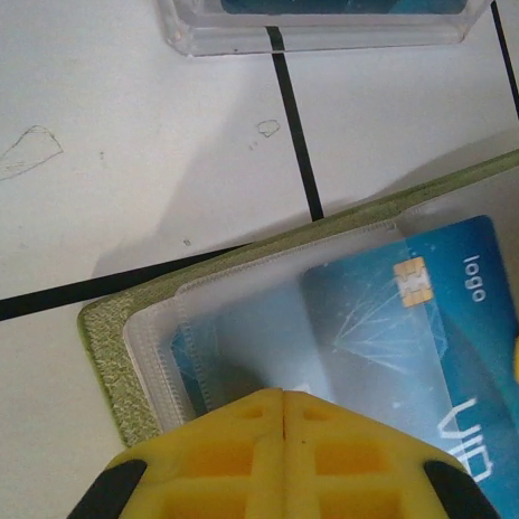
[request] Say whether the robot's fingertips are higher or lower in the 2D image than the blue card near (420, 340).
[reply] In the 2D image, the robot's fingertips appear lower than the blue card near (420, 340).
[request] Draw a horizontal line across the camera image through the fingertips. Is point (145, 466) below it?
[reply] Yes.
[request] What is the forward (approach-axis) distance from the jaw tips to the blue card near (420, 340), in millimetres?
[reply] Roughly 18 millimetres.
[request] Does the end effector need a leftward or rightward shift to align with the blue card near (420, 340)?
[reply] Pretty sure it's right.
